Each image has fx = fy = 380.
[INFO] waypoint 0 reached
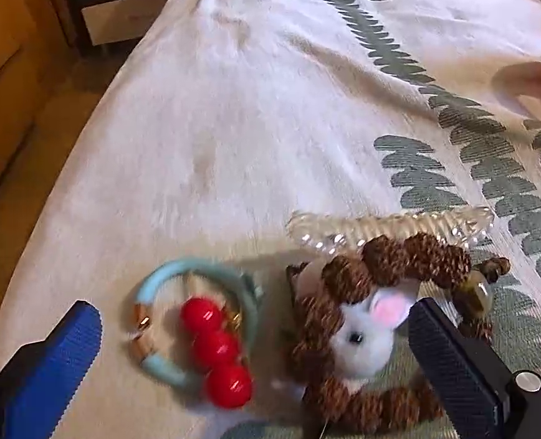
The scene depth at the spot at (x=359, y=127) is 0.26 meters.
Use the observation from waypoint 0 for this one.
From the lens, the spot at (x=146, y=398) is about 0.15 meters away.
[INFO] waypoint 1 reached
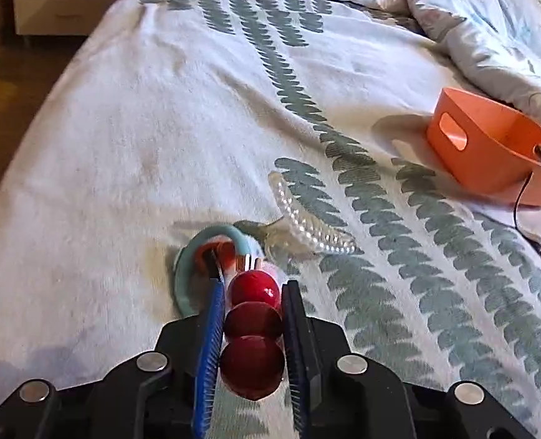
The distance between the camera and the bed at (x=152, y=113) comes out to 0.35 meters.
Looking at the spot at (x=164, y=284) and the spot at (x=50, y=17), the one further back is the spot at (x=50, y=17).
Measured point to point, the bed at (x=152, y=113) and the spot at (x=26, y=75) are 1.10 meters apart.
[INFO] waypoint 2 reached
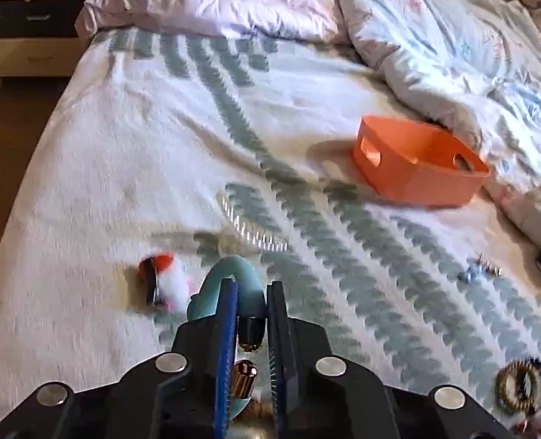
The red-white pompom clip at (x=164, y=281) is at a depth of 0.30 meters.
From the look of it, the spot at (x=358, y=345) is 0.33 meters from the camera.
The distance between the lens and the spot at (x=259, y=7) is 0.86 meters.
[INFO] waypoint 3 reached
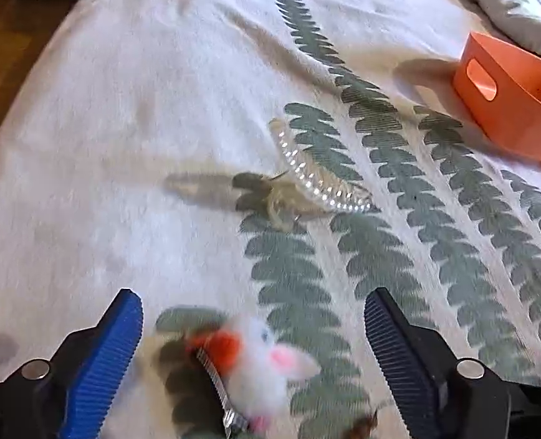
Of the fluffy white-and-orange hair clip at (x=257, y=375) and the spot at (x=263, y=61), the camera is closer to the fluffy white-and-orange hair clip at (x=257, y=375).
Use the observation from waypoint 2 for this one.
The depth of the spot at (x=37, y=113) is 1.19 meters.
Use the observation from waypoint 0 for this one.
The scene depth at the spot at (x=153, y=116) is 0.29 meters.
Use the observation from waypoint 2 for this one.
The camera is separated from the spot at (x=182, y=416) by 0.07 meters.
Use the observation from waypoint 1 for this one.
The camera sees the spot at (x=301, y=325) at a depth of 0.09 meters.
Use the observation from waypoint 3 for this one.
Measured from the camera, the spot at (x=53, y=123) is 0.26 meters away.
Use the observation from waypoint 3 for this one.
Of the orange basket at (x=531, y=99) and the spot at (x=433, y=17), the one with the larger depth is the spot at (x=433, y=17).
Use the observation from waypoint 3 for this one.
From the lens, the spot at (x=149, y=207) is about 0.23 meters away.
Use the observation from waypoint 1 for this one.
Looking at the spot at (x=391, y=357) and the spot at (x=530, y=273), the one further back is the spot at (x=530, y=273).
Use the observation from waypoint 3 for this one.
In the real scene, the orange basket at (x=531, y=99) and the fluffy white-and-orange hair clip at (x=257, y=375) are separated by 0.30 meters, point to point.
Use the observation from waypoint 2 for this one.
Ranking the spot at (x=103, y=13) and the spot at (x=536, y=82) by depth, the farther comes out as the spot at (x=536, y=82).
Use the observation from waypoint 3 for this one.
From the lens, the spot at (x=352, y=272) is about 0.24 meters away.
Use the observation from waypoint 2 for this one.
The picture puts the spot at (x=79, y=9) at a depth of 1.10 meters.
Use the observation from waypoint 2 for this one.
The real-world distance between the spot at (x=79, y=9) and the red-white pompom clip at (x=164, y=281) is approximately 1.27 meters.
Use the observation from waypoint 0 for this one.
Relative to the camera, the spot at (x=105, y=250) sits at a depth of 0.21 meters.
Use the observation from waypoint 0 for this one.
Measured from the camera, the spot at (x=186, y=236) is 0.21 meters away.
